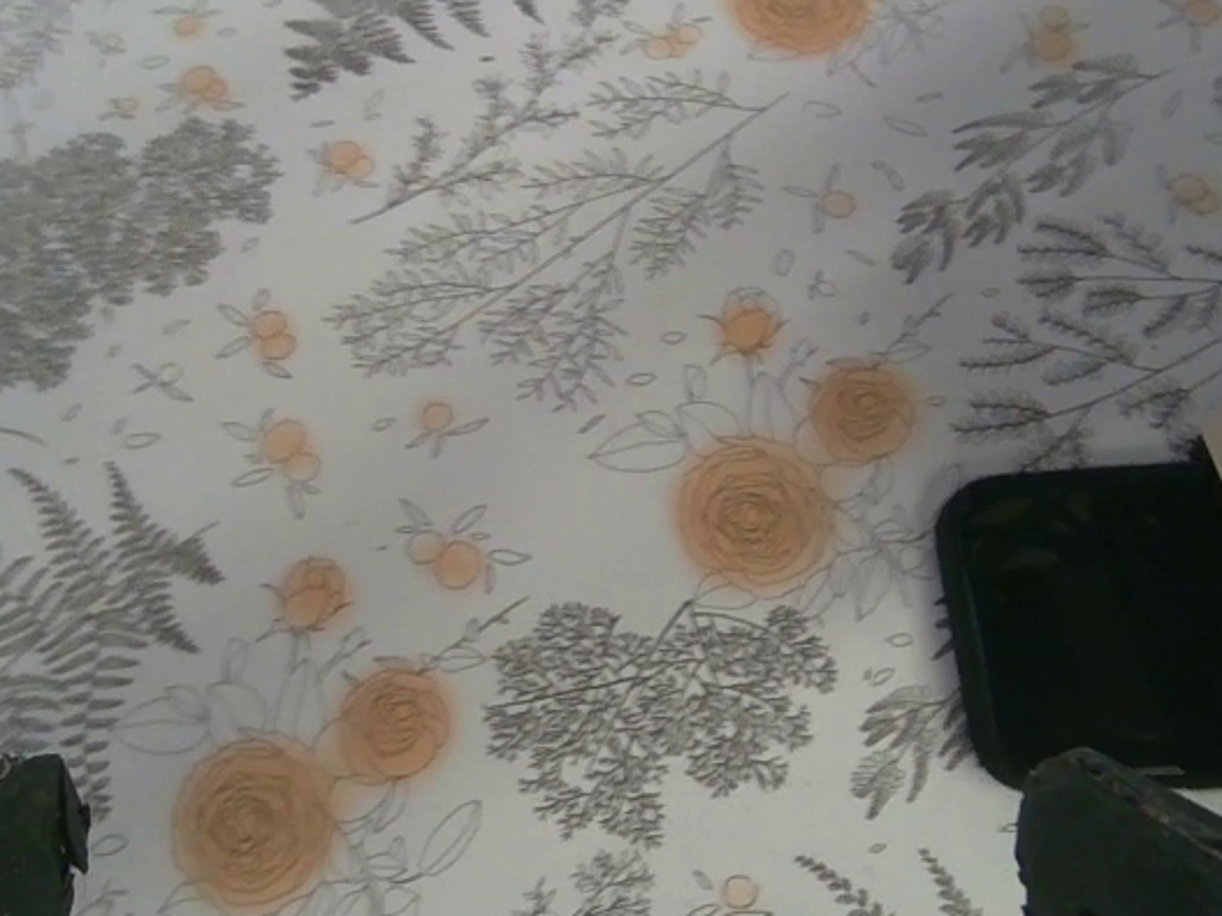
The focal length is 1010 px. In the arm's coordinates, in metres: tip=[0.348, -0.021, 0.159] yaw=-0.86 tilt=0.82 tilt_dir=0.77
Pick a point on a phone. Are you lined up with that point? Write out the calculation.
Phone: at (1137, 659)
Going straight down, the gripper lands at: (589, 836)
Gap right in the image ~ 0.131 m
Gap up in the image ~ 0.037 m
Image right, in the arm's axes = (cos(yaw), sin(yaw)) = (cos(-0.86), sin(-0.86)) = (0.652, -0.758)
Image up, in the arm's axes = (-sin(yaw), cos(yaw)) = (0.758, 0.652)
Move = gap right * image right + gap up * image up = 0.131 * (0.652, -0.758) + 0.037 * (0.758, 0.652) = (0.113, -0.075) m
Target = tip + move = (0.348, -0.021) + (0.113, -0.075) = (0.461, -0.096) m
Length of the move = sqrt(0.113**2 + (-0.075)**2) = 0.136 m
Lined up (within 0.02 m)? 0.136 >= 0.02, so no
